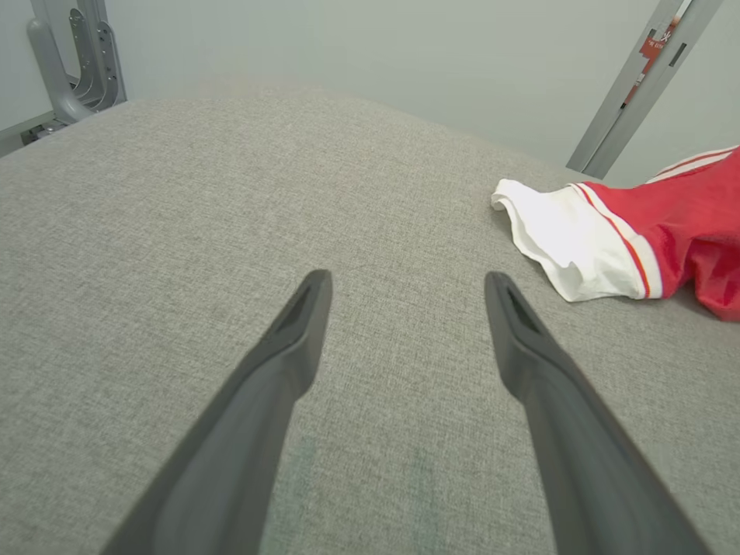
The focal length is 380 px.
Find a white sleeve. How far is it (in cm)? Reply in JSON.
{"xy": [568, 237], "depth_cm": 25.2}
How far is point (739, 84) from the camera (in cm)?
56.3
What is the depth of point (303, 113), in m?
0.35
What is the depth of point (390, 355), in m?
0.18
